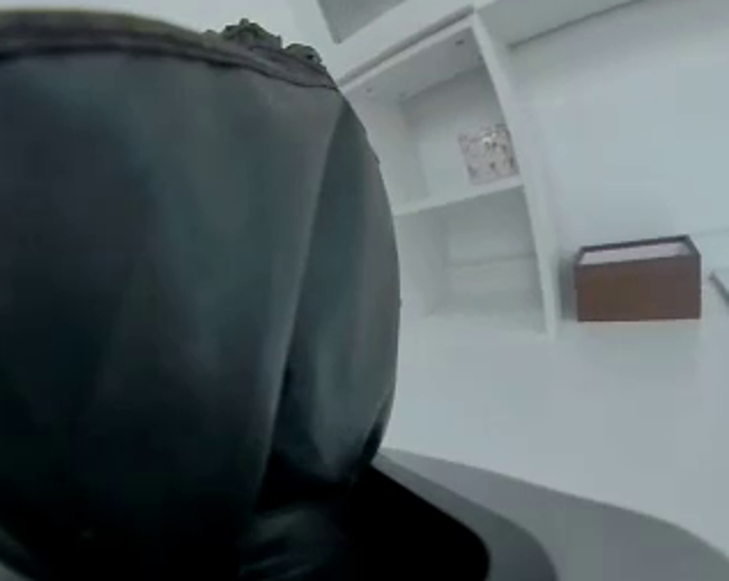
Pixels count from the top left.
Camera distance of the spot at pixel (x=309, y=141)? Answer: 0.074 m
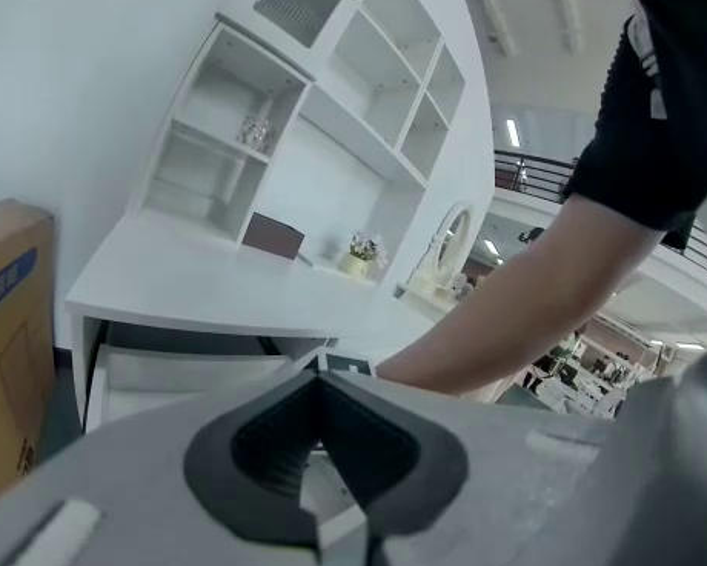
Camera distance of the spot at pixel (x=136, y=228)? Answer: 0.322 m
